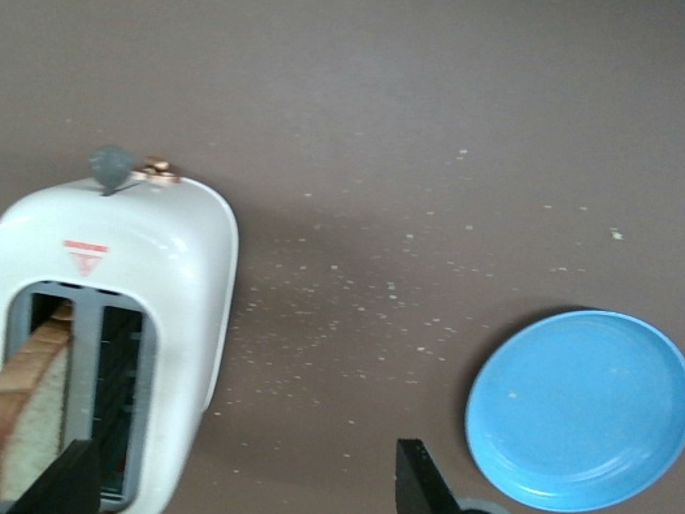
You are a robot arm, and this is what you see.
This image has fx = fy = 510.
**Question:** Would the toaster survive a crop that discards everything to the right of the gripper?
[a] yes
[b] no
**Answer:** a

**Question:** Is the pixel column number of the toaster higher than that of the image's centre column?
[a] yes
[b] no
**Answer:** b

